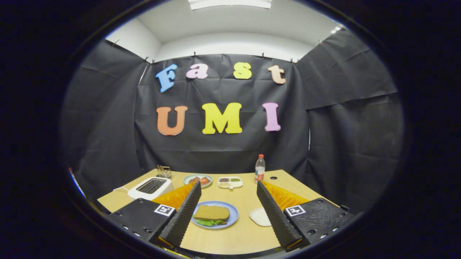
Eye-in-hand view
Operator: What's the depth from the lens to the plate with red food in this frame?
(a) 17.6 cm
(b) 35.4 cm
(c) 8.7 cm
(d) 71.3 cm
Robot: (d) 71.3 cm
